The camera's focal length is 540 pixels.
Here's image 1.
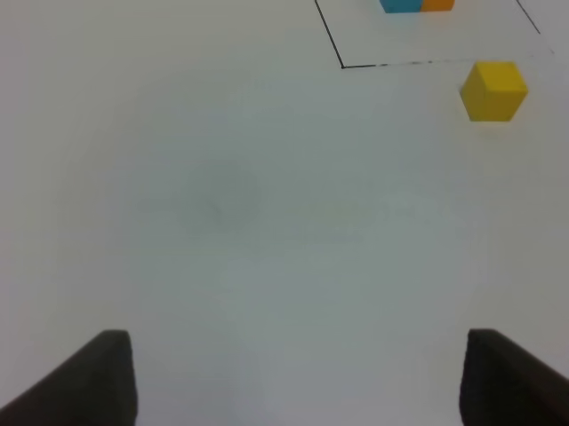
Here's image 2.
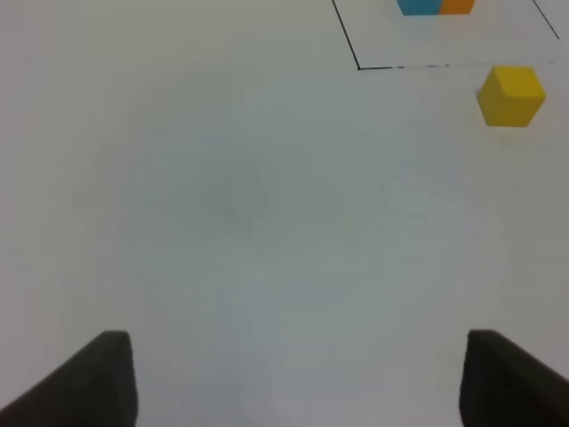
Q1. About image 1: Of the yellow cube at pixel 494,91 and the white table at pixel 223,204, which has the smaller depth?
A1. The white table.

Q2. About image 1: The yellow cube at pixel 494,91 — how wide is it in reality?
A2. Approximately 5.9 cm.

